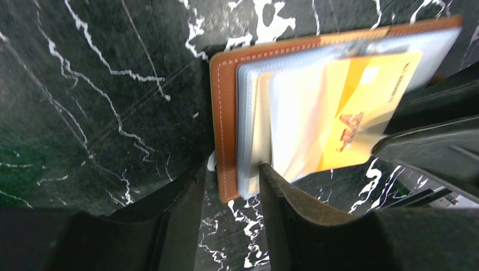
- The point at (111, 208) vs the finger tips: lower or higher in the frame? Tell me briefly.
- The point at (111, 208) is lower in the frame.
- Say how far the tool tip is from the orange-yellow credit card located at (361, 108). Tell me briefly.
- The orange-yellow credit card located at (361, 108) is 3.4 inches away.
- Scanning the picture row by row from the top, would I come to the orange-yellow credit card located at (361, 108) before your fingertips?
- Yes.
